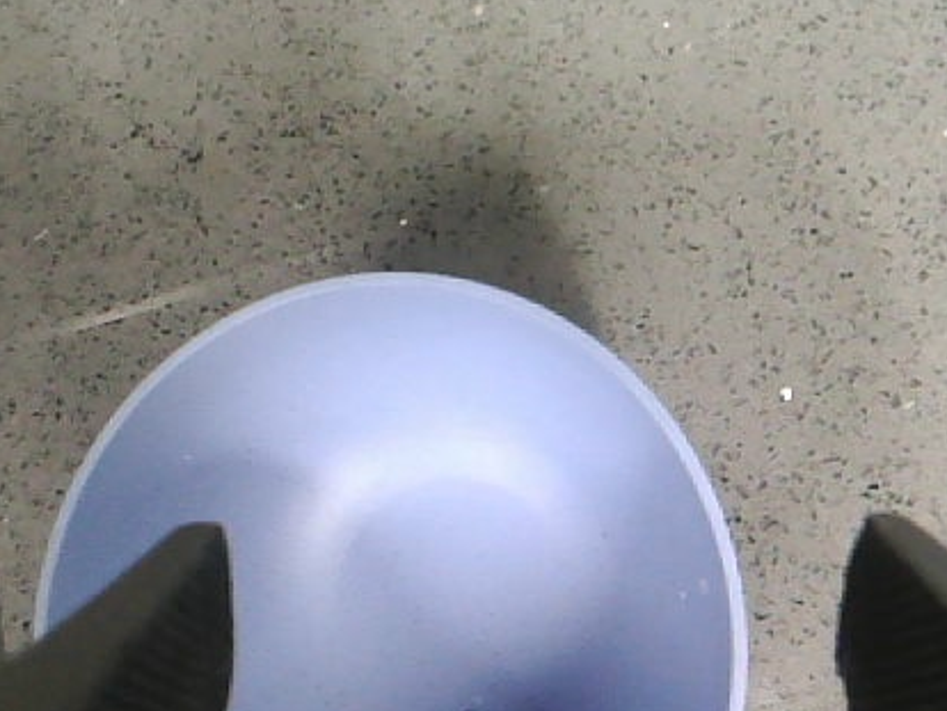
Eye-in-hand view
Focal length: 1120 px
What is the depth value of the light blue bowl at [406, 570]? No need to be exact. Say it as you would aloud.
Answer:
twenty-nine centimetres
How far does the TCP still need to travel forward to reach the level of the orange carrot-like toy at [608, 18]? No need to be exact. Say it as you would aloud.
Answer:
orange carrot-like toy not found
